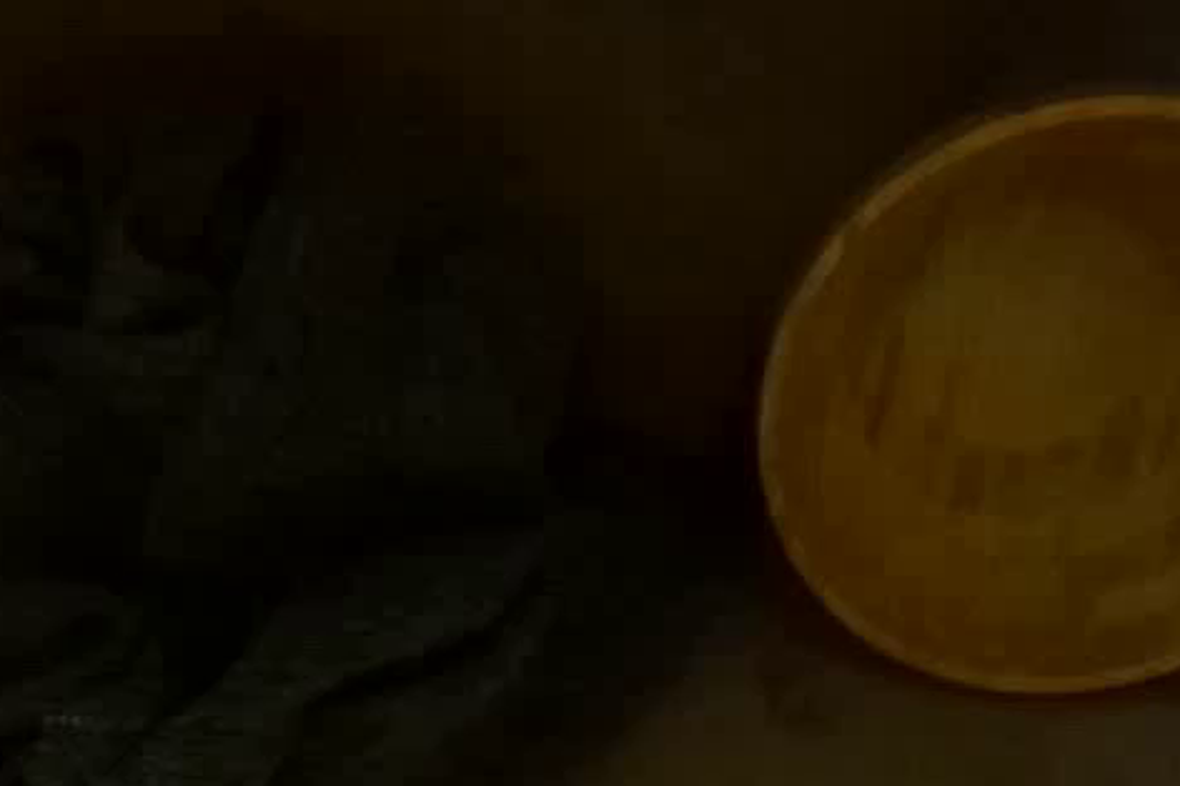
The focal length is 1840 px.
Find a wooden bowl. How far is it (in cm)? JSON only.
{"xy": [1086, 401], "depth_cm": 85.4}
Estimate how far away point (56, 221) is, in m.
0.81
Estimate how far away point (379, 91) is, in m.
0.81
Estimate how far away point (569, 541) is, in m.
0.89
